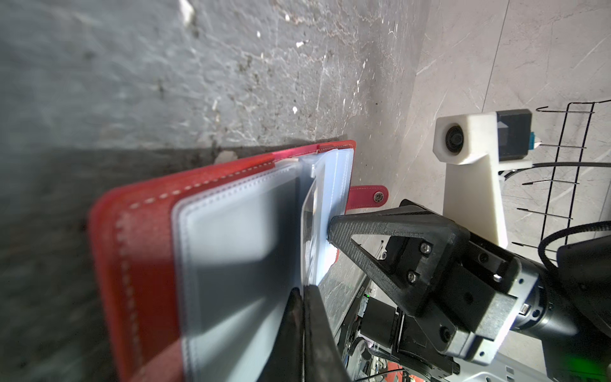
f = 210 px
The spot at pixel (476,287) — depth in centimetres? 12.6 centimeters
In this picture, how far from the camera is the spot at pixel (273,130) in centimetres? 9.0 centimeters
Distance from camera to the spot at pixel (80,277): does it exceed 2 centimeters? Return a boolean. True
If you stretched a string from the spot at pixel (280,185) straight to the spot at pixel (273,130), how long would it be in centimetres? 2.3 centimeters
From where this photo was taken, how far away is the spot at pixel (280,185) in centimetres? 8.4 centimeters
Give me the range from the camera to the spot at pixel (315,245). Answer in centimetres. 13.0 centimeters
